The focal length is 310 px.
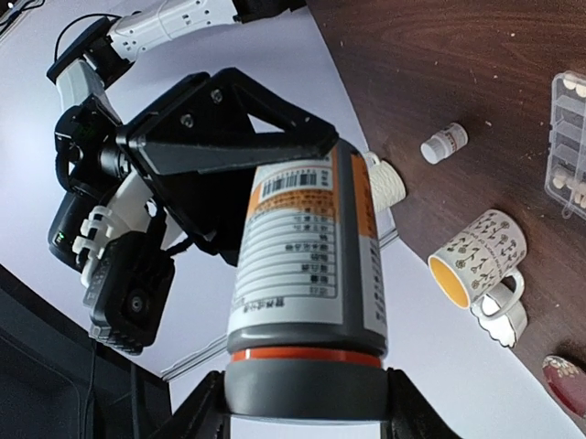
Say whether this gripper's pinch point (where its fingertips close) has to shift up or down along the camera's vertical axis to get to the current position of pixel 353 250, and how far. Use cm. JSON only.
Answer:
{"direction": "up", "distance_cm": 4.7}

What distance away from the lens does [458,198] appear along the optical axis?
455mm

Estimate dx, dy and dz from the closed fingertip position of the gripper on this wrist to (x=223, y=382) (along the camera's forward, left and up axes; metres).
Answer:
(-0.015, 0.023, 0.009)

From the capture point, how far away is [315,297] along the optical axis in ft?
0.25

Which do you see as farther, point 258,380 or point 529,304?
point 529,304

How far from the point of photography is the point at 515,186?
308mm

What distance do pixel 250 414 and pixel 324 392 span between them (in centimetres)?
1.9

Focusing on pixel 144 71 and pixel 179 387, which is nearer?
pixel 144 71

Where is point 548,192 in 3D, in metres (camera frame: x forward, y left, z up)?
(0.256, -0.265, 0.039)

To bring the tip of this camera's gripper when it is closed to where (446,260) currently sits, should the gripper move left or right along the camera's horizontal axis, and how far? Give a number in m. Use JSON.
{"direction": "right", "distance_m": 0.174}

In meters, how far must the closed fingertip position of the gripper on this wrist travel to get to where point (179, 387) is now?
1.06

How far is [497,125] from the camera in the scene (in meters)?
0.28

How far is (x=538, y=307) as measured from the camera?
36.9 centimetres

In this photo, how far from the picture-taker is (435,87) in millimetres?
342

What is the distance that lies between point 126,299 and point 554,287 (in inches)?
18.27

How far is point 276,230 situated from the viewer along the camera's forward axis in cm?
9.1

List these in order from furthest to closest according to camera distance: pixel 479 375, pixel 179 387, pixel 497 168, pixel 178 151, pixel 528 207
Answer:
pixel 179 387 → pixel 479 375 → pixel 497 168 → pixel 528 207 → pixel 178 151

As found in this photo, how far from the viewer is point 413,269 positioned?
84.8cm

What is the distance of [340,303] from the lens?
0.08 metres

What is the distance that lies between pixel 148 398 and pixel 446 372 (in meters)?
2.97

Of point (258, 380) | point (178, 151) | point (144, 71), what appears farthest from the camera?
point (144, 71)

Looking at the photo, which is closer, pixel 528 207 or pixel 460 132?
pixel 528 207

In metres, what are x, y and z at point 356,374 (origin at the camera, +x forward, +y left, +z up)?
(0.069, -0.014, -0.036)

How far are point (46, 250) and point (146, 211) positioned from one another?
714mm

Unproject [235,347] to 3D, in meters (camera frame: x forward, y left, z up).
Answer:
(0.079, 0.018, -0.033)

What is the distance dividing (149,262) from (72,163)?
15.1 cm

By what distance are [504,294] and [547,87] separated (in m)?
0.35
